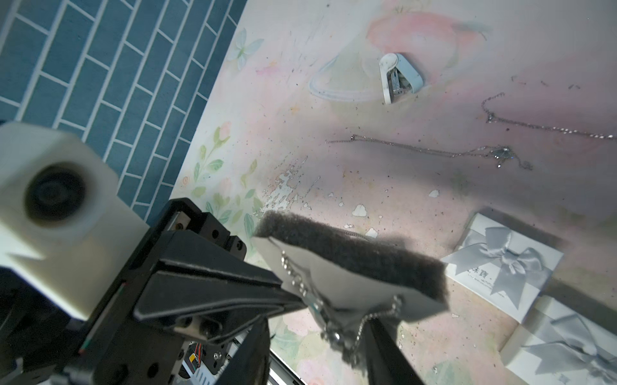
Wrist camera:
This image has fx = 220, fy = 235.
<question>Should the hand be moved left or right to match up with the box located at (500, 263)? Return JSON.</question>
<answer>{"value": "right"}</answer>
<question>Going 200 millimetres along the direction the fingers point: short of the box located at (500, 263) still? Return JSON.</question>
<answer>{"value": false}</answer>
